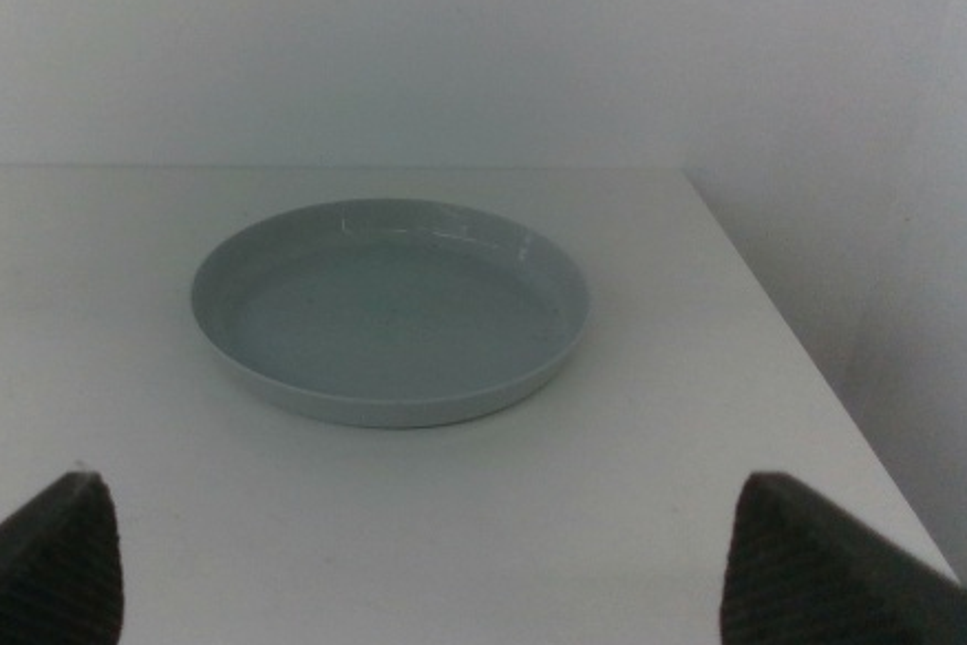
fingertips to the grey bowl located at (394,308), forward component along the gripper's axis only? roughly 13.8 in
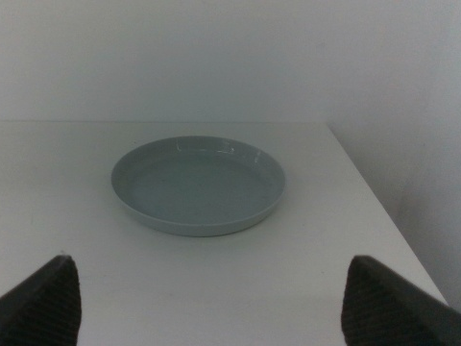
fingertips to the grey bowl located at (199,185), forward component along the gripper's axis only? roughly 13.6 in
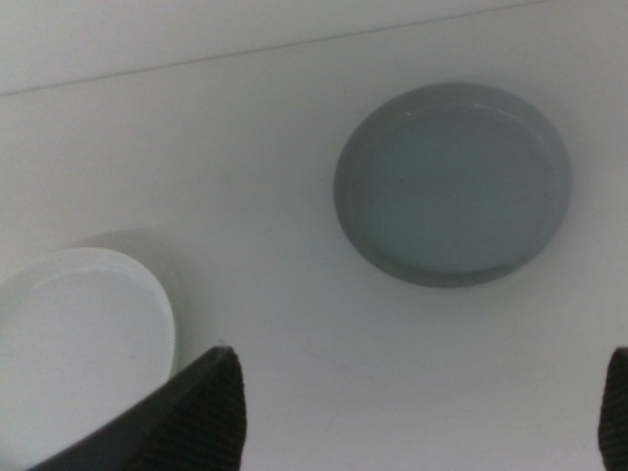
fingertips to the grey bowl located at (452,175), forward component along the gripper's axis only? roughly 14.9 in
